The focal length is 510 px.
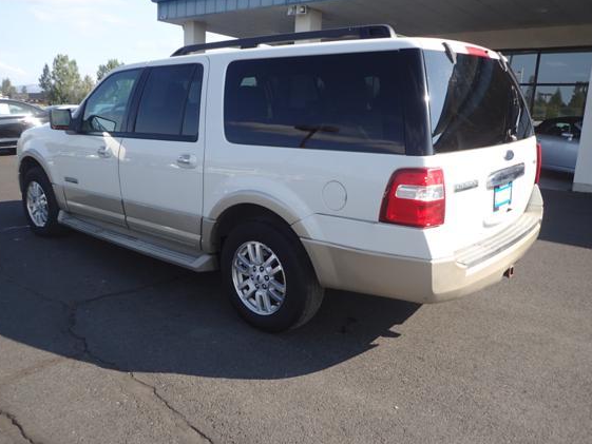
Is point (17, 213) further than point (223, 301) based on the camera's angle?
Yes

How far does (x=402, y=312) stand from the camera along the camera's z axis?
4.10 meters

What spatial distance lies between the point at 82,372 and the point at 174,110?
83.7 inches

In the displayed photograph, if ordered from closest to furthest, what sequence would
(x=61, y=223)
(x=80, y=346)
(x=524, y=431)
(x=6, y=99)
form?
(x=524, y=431)
(x=80, y=346)
(x=61, y=223)
(x=6, y=99)

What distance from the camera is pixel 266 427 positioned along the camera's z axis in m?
2.68

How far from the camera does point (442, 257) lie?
114 inches

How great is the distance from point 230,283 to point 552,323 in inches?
98.5

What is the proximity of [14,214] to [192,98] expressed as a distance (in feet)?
14.8

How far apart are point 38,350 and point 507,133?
3.52 metres

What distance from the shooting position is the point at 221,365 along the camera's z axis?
10.7 feet

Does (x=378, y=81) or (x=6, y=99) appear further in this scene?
(x=6, y=99)

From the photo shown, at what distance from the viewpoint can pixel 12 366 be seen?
3196mm

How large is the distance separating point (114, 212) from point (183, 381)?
2.27 m

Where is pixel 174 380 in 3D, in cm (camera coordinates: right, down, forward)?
(-73, 96, 310)

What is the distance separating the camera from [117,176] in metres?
4.65

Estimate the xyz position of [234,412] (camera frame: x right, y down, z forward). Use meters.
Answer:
(-0.33, 1.04, 2.80)

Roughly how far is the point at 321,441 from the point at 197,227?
1.97 metres

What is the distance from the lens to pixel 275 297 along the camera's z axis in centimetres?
361

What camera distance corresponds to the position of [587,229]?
6997mm

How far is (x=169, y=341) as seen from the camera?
3.57 meters

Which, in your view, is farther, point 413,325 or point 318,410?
point 413,325

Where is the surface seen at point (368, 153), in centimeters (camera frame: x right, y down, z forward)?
(42, -40, 297)

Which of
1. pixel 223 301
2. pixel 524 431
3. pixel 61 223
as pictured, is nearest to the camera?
pixel 524 431
